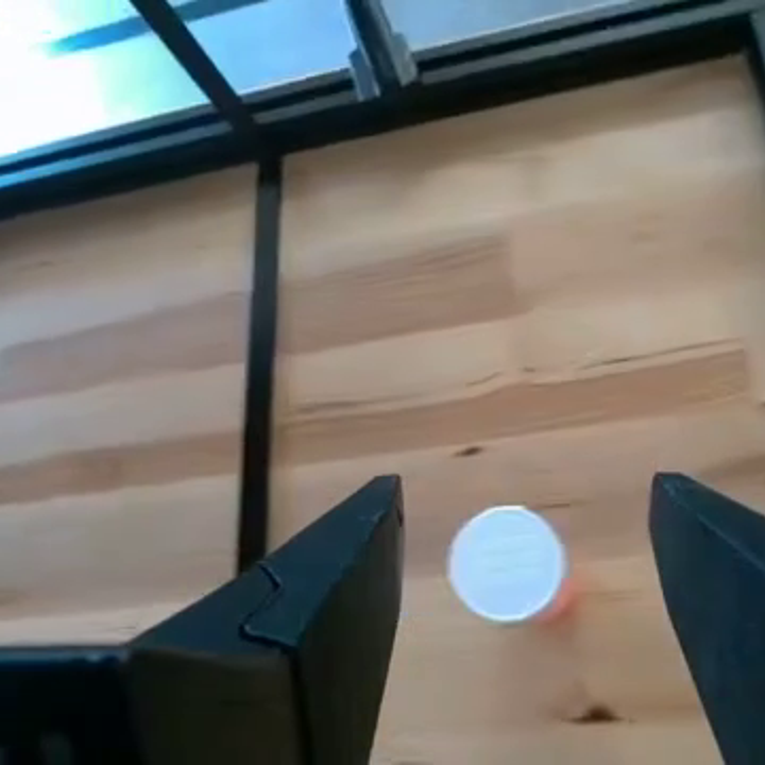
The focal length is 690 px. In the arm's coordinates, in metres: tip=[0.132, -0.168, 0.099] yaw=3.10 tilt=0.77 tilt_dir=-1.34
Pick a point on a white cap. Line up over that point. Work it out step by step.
White cap: pixel (498, 593)
Going straight down, the gripper lands at: (605, 578)
Gap right in the image: about -0.020 m
Gap up in the image: about -0.010 m
Image right, in the arm's axes = (cos(yaw), sin(yaw)) = (cos(3.10), sin(3.10)) = (-0.999, 0.042)
Image up, in the arm's axes = (-sin(yaw), cos(yaw)) = (-0.042, -0.999)
Move = gap right * image right + gap up * image up = -0.020 * (-0.999, 0.042) + (-0.010) * (-0.042, -0.999) = (0.020, 0.009) m
Target = tip + move = (0.132, -0.168) + (0.020, 0.009) = (0.152, -0.159) m
Length of the move = sqrt(0.020^2 + 0.009^2) = 0.022 m
Lined up before the move (within 0.02 m)? 0.022 >= 0.02, so no
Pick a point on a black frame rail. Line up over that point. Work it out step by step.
Black frame rail: pixel (632, 39)
Going straight down, the gripper lands at: (605, 578)
Gap right in the image: about 0.028 m
Gap up in the image: about 0.203 m
Image right, in the arm's axes = (cos(yaw), sin(yaw)) = (cos(3.10), sin(3.10)) = (-0.999, 0.042)
Image up, in the arm's axes = (-sin(yaw), cos(yaw)) = (-0.042, -0.999)
Move = gap right * image right + gap up * image up = 0.028 * (-0.999, 0.042) + 0.203 * (-0.042, -0.999) = (-0.036, -0.202) m
Target = tip + move = (0.132, -0.168) + (-0.036, -0.202) = (0.096, -0.370) m
Length of the move = sqrt((-0.036)^2 + (-0.202)^2) = 0.205 m
Lined up before the move (within 0.02 m)? 0.205 >= 0.02, so no
